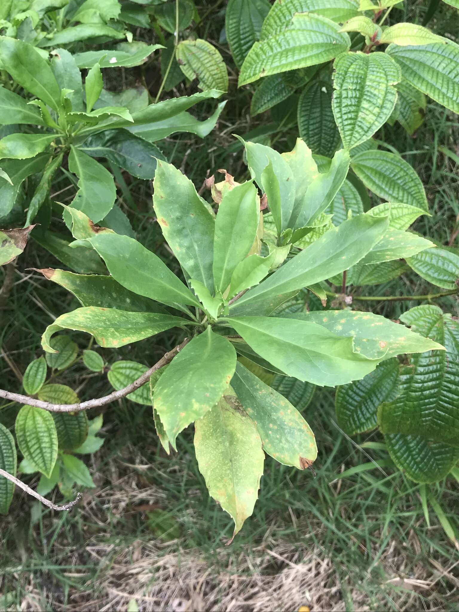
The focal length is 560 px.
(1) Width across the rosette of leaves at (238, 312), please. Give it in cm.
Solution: 23.1 cm
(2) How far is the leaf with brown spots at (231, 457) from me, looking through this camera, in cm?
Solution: 33.8 cm
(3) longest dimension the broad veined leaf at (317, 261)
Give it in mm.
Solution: 104 mm
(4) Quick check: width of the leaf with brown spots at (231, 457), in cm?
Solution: 4.0 cm
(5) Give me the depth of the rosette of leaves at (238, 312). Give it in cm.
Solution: 35.3 cm
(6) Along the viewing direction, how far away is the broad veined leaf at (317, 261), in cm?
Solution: 32.2 cm
